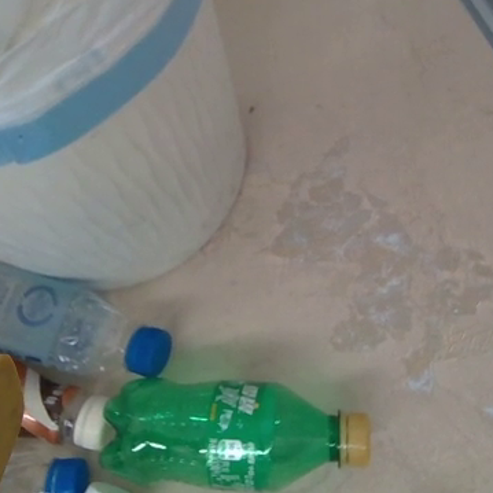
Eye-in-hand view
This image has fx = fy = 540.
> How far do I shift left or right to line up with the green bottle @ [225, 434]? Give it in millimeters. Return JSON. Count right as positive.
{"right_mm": -36}
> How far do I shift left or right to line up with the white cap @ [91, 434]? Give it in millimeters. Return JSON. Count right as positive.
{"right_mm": -127}
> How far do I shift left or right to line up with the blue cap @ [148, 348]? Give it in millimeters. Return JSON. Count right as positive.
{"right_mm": -92}
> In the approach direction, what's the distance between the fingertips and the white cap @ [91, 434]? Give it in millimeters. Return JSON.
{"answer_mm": 167}
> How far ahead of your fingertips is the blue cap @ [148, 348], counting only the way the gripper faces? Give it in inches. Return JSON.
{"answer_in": 7.8}
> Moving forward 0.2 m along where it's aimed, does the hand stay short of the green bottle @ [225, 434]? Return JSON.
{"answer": false}
